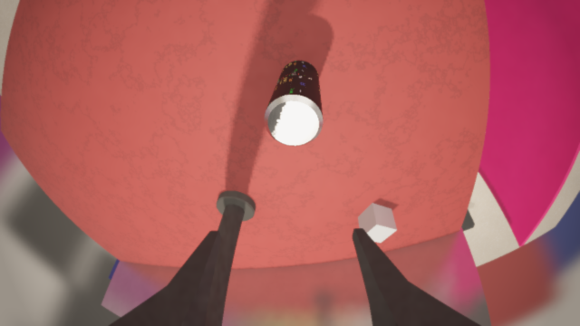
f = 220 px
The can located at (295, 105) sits 7.1 inches from the camera.
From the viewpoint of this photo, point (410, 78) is 10.8 inches away.
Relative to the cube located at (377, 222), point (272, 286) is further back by 9.6 inches.
